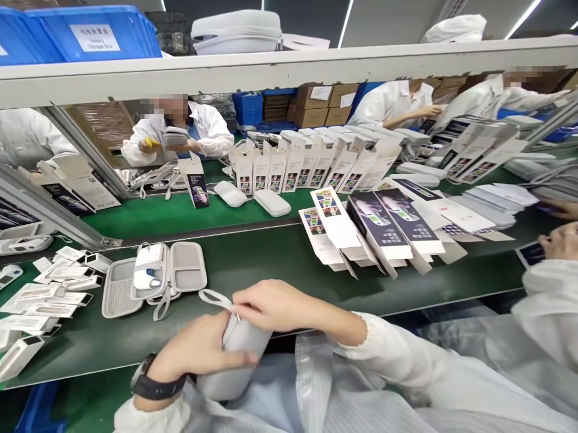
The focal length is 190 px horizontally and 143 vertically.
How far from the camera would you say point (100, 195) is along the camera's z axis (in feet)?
1.85

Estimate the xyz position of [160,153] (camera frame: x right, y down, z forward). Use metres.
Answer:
(-0.671, -0.441, 0.863)

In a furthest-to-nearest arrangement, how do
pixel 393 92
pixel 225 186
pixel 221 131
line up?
pixel 393 92, pixel 221 131, pixel 225 186

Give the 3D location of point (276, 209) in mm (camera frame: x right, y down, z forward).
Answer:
(-45, -32, 654)

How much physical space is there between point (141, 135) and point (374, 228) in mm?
998

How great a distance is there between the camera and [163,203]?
691 mm

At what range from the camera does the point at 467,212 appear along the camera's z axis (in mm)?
574

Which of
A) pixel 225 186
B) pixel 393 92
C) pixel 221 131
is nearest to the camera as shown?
pixel 225 186

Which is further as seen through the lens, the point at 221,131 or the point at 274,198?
the point at 221,131

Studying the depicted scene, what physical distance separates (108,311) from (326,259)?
0.51 m

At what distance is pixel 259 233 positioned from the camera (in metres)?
0.58

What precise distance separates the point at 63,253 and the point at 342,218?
2.381ft

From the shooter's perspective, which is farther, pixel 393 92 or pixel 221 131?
pixel 393 92

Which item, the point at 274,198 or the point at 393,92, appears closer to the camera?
the point at 274,198

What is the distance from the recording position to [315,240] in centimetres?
50.7

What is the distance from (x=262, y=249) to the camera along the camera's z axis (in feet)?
1.85

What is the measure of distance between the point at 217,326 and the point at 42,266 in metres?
0.53

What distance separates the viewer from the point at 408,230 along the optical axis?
0.46 m

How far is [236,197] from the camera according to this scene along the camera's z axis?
2.139 feet

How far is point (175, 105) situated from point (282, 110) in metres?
2.78

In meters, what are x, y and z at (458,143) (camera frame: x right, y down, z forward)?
(0.664, -0.393, 0.943)

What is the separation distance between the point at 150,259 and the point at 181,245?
3.54 inches

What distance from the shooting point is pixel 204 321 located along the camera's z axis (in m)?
0.29
